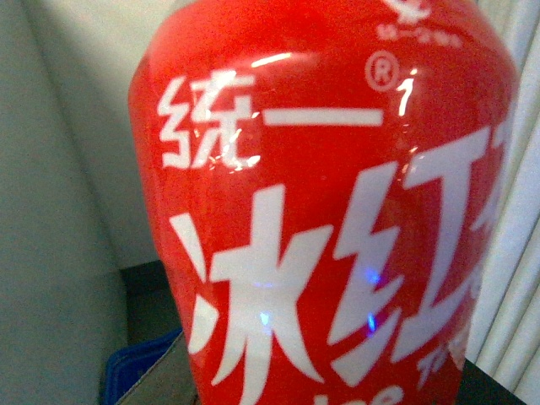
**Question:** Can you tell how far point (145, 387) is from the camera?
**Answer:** ~2.5 inches.

